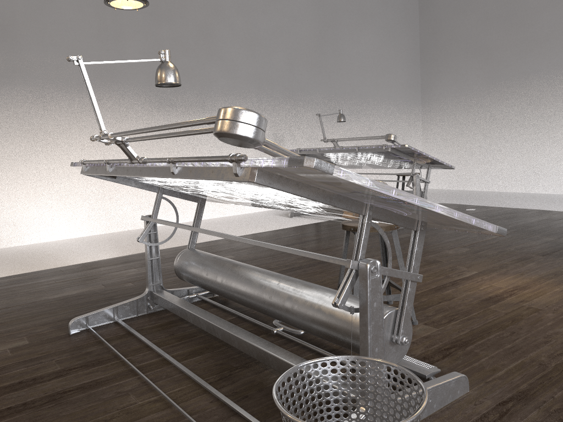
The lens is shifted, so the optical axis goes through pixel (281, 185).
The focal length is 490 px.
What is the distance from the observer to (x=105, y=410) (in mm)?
1794

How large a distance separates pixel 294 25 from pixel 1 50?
13.7ft

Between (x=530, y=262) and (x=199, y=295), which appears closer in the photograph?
(x=199, y=295)

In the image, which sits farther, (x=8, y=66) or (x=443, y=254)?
(x=8, y=66)

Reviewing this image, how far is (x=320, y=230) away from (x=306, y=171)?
432 centimetres

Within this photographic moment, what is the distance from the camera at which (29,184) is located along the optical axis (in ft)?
17.9

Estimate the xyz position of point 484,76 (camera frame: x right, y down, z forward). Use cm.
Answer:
(356, -192, 855)

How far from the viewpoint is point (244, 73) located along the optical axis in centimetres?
712

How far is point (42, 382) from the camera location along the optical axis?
2.05 meters

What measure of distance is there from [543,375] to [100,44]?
565 cm

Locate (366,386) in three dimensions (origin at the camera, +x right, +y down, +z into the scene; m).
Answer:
(0.22, 0.53, 1.27)

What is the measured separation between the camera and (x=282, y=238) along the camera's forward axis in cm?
508

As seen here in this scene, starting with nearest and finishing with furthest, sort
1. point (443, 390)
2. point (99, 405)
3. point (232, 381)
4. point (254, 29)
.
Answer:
1. point (443, 390)
2. point (99, 405)
3. point (232, 381)
4. point (254, 29)

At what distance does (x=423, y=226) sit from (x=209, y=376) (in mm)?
1081

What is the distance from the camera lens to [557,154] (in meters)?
7.69

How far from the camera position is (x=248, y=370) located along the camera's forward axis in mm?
2066

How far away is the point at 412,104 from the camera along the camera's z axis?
9470 mm

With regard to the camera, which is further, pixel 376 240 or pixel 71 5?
pixel 71 5

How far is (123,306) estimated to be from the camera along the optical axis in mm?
2787

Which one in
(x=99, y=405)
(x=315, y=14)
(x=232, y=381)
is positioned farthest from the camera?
(x=315, y=14)

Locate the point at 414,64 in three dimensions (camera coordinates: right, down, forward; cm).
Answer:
(258, -236, 948)

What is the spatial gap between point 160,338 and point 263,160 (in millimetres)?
1597

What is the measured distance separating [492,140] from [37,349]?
8005 millimetres
